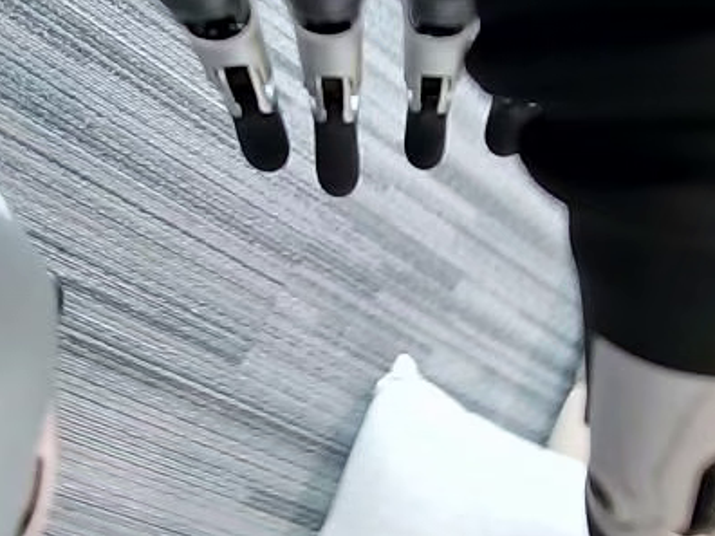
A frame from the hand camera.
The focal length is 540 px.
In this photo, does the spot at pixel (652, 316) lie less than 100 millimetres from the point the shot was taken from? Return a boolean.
True

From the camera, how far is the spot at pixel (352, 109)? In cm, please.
16.7 centimetres

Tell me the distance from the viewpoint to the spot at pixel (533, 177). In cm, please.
7.3 centimetres

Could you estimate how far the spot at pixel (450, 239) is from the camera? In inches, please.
28.7 inches

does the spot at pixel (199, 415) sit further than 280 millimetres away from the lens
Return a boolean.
True

